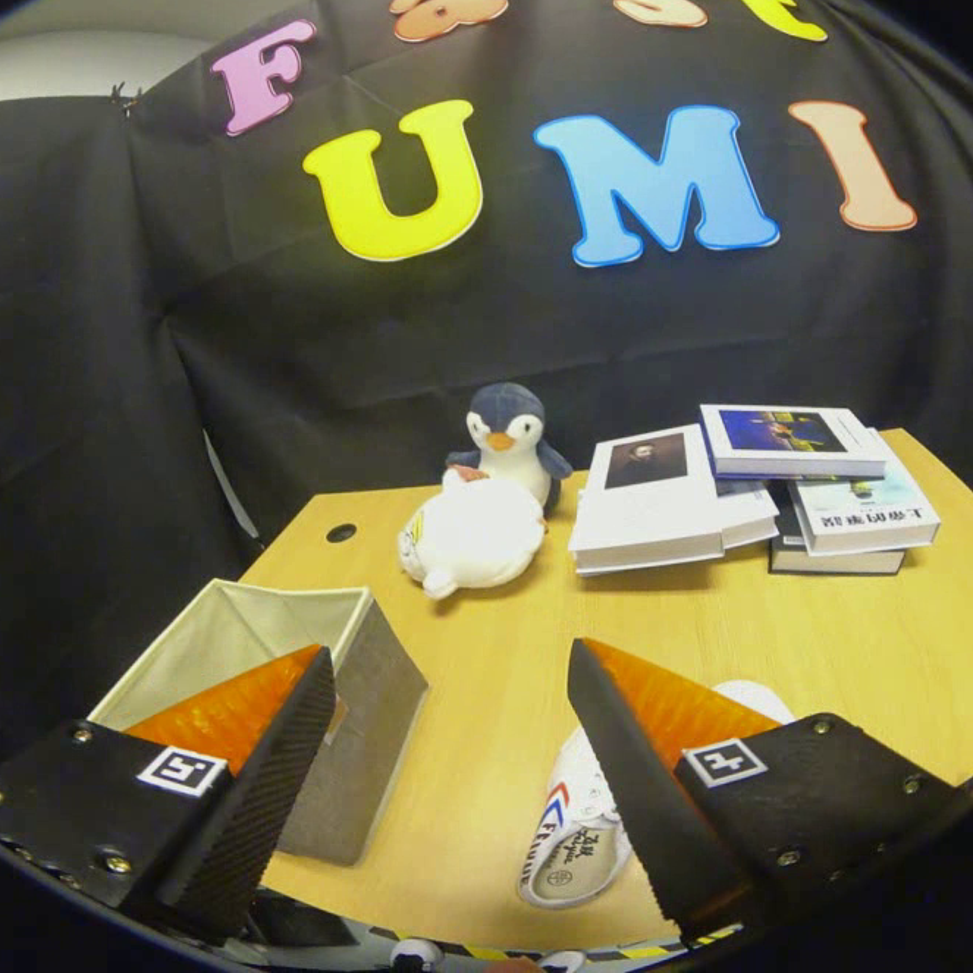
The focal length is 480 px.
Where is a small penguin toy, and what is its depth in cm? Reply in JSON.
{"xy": [511, 454], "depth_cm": 62.8}
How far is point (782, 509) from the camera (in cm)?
47.1
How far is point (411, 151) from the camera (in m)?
0.665
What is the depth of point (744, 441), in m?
0.512
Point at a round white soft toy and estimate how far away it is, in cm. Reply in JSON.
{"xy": [471, 534], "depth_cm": 54.2}
